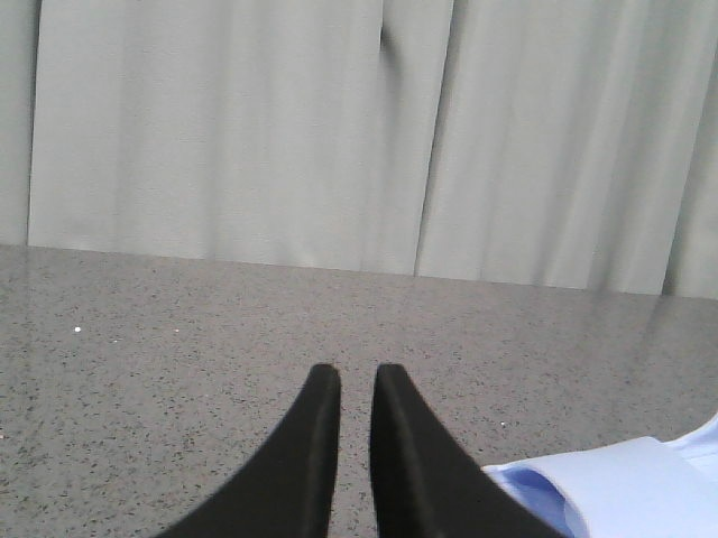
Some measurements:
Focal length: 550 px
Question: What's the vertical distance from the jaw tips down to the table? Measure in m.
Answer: 0.149

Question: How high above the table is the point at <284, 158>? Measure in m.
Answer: 0.122

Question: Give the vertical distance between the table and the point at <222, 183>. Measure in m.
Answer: 0.083

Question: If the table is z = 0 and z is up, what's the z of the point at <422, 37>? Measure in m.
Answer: 0.279

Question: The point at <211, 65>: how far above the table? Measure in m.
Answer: 0.209

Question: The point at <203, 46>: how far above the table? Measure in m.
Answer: 0.227

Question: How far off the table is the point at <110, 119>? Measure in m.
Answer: 0.141

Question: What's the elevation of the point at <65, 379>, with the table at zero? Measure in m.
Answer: 0.000

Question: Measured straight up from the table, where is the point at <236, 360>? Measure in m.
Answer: 0.000

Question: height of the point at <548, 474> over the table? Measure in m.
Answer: 0.058

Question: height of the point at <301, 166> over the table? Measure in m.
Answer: 0.116

